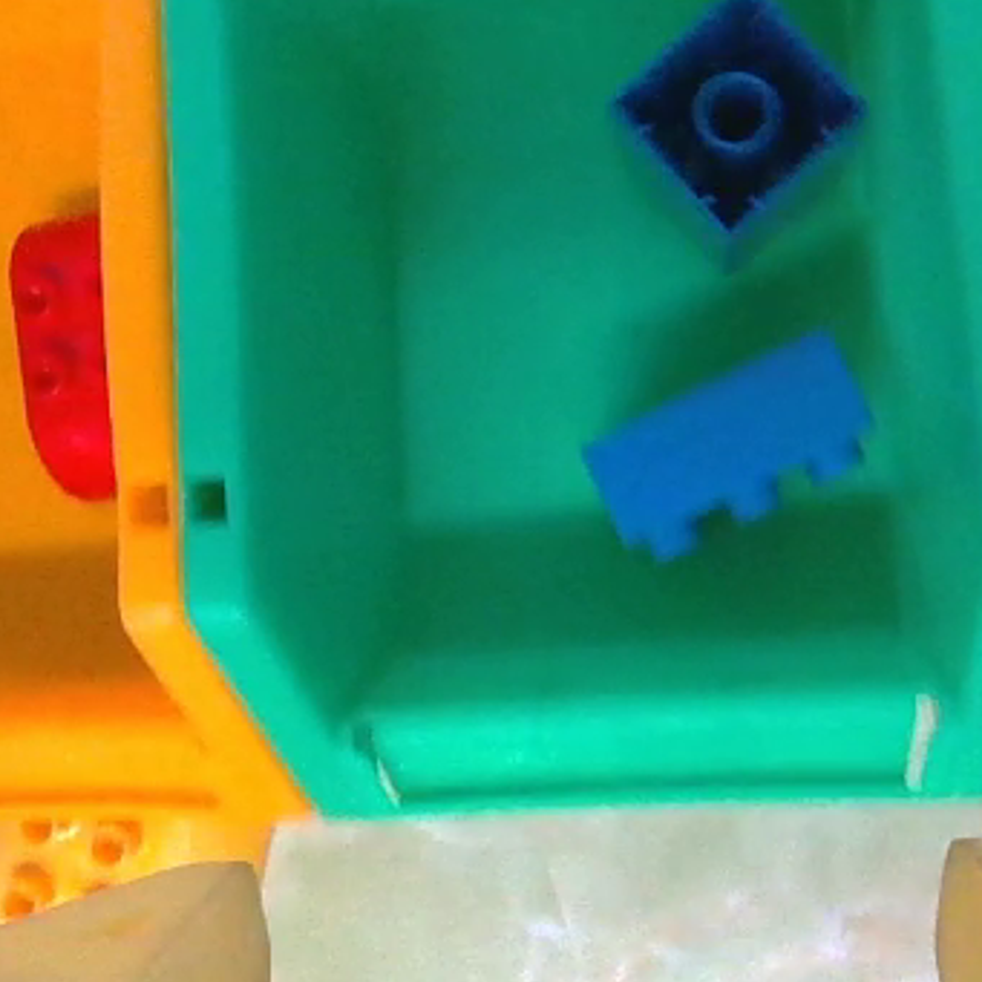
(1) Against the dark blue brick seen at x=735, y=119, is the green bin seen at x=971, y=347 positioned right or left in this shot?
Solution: right
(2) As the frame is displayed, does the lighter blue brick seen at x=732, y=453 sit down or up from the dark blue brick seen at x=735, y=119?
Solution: down
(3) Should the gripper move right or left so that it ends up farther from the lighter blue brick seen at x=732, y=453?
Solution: left
